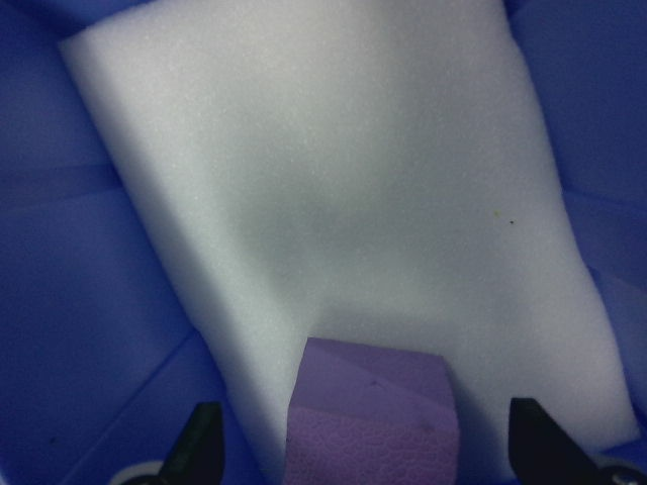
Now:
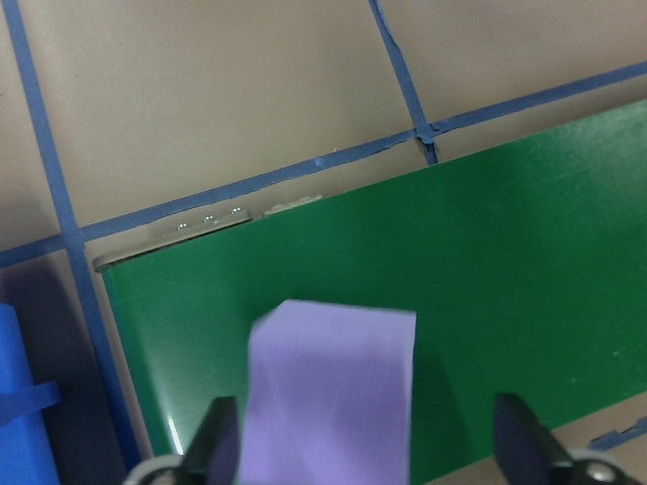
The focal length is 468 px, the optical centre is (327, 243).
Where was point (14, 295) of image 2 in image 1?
out of view
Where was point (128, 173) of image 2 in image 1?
out of view
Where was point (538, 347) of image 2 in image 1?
out of view
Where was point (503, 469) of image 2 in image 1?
on the gripper
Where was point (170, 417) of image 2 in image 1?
out of view
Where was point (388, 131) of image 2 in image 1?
out of view
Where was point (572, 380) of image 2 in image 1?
out of view
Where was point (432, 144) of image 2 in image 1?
out of view
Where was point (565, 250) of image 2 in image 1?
out of view
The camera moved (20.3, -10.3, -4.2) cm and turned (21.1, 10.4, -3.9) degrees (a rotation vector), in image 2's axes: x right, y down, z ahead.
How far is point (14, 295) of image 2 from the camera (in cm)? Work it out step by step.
Same point in image 1: out of view, so can't triangulate
Depth by eye: about 28.5 cm
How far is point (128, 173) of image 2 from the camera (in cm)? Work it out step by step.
Same point in image 1: out of view, so can't triangulate
Depth by eye: about 30.2 cm
